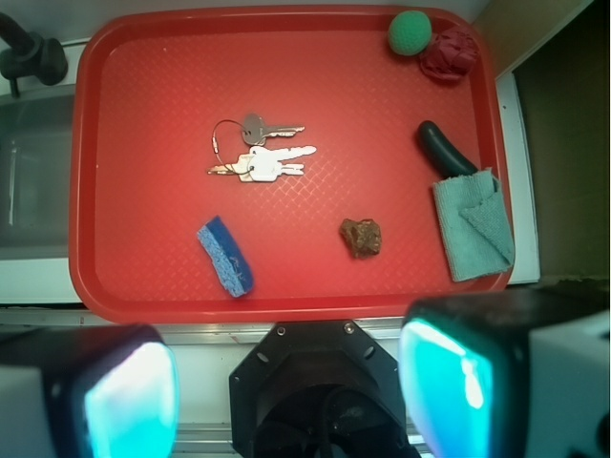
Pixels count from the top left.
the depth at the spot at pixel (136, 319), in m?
0.281 metres
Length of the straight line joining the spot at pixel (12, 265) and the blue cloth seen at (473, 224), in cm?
46.6 centimetres
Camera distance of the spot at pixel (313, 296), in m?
0.298 metres
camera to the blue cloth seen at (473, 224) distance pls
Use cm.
29.0 centimetres
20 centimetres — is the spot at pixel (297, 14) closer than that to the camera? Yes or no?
no
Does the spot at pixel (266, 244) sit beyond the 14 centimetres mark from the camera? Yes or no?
yes
